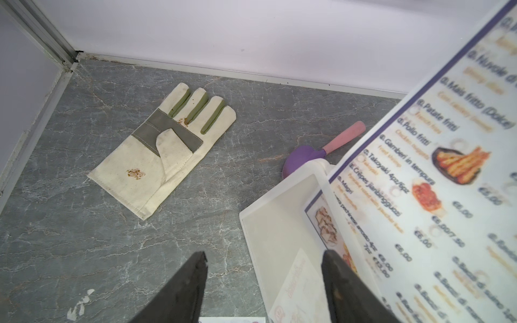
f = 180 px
tcp to the white DIM SUM INN menu along the approach axis, how far
Round it.
Answer: Around 0.03m to go.
For alignment with the white DIM SUM INN menu, how much vertical motion in the tool frame does the gripper need? Round it.
Answer: The white DIM SUM INN menu is 0.03m up.
Horizontal alignment with the white DIM SUM INN menu requires moving which way, left or right?
Answer: That's right.
